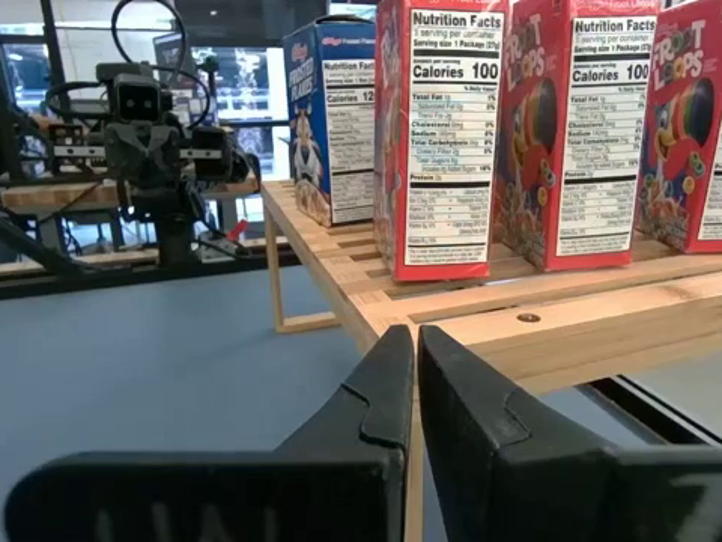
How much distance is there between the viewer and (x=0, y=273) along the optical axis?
78.8cm

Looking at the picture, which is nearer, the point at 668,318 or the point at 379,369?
the point at 379,369

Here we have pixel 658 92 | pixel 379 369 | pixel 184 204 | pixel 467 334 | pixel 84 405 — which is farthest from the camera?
pixel 184 204

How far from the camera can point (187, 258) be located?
775 mm

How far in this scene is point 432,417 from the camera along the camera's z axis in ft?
0.283

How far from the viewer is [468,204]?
0.213 m

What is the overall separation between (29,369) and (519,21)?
57.8cm

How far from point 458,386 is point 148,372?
51.5 centimetres

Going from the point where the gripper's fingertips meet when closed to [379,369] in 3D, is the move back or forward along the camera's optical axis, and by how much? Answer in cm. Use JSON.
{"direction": "back", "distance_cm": 2.8}

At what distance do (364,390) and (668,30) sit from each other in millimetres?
276

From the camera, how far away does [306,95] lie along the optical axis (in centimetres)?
31.6

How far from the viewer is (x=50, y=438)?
418 millimetres

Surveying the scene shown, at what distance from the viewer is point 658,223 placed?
0.268 m

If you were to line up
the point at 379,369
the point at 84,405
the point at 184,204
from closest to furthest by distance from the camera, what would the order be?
the point at 379,369 < the point at 84,405 < the point at 184,204

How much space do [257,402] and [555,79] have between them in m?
0.368

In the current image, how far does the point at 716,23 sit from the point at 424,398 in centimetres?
24.2

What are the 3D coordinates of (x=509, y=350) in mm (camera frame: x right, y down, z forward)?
(48, 26, 157)

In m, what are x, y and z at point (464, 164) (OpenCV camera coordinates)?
(0.044, -0.046, 0.208)

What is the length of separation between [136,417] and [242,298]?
0.938 ft

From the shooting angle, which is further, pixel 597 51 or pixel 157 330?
pixel 157 330

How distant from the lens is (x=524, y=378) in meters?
0.162

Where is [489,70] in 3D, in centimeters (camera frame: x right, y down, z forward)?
(5.4, -8.4, 20.0)

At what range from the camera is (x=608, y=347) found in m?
0.171

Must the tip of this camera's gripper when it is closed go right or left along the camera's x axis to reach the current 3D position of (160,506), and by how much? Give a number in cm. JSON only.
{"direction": "left", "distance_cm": 2.8}

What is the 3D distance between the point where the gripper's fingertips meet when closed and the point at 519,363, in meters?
0.066

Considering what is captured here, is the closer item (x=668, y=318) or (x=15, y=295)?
(x=668, y=318)

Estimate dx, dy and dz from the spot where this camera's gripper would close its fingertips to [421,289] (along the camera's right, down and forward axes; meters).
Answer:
(0.011, -0.010, 0.087)
